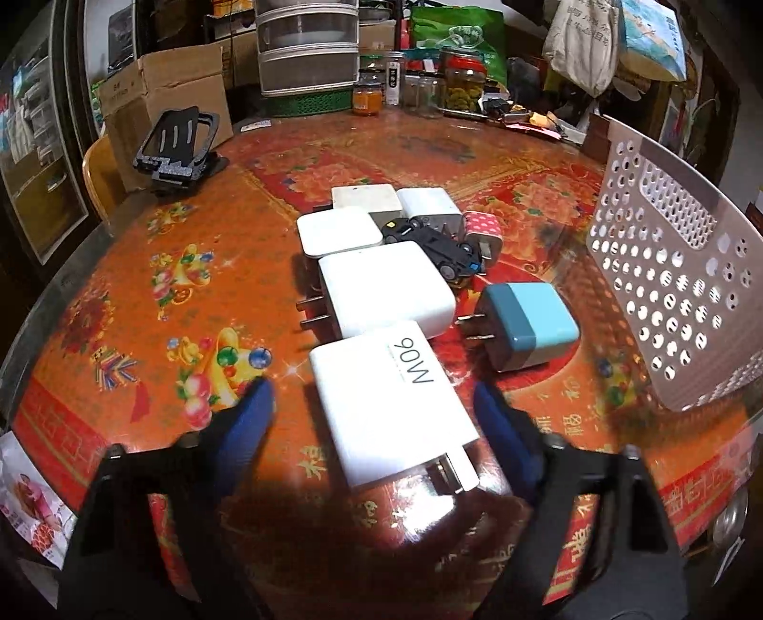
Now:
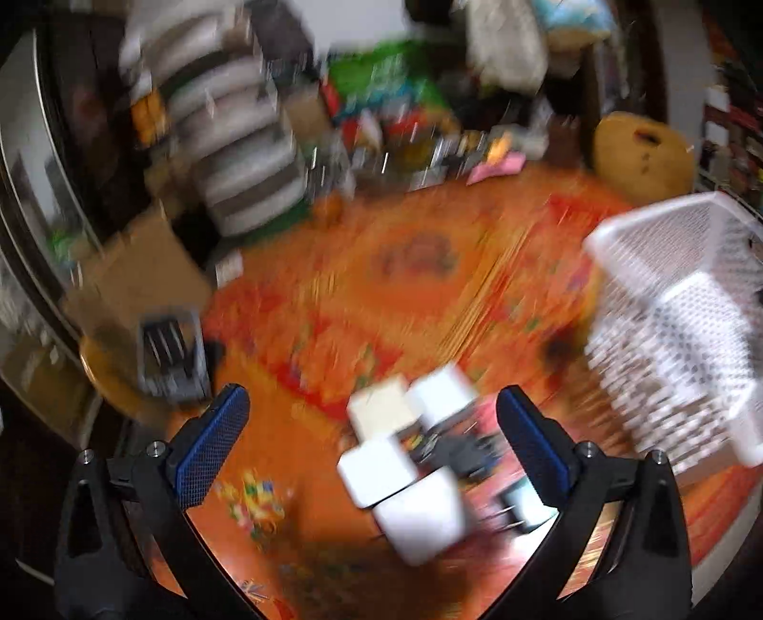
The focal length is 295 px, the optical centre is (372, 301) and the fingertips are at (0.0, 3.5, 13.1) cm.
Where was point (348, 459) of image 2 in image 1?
[312, 216]
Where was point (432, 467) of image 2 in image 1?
[403, 240]
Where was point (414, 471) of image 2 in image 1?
[380, 237]
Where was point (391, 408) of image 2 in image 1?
[375, 197]
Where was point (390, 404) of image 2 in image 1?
[375, 195]
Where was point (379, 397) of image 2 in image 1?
[366, 189]
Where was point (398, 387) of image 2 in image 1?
[387, 190]
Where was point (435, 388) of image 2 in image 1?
[424, 194]
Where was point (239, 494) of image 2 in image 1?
[172, 263]
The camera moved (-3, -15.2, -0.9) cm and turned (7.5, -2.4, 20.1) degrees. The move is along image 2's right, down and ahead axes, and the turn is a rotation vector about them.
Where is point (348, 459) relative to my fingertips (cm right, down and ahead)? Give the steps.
Match in image 1: (312, 216)
Lens distortion: too large to triangulate
Estimated depth ≈ 22.1 cm
Right of the camera ≈ -2.0 cm
Down from the camera ≈ 13.2 cm
From the fingertips = (right, down, depth) - fingertips = (-2.0, 13.2, 22.1) - (0.0, 3.5, 13.1) = (-2.0, 9.7, 9.0) cm
Would the fingertips close on that exact spot? no
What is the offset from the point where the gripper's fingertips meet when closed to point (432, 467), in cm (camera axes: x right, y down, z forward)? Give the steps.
Match in image 1: (403, 240)
Lens distortion: too large to triangulate
Estimated depth ≈ 21.1 cm
Right of the camera ≈ 4.9 cm
Down from the camera ≈ 13.6 cm
From the fingertips = (right, down, depth) - fingertips = (4.9, 13.6, 21.1) - (0.0, 3.5, 13.1) = (4.9, 10.1, 8.0) cm
Would the fingertips close on that exact spot? no
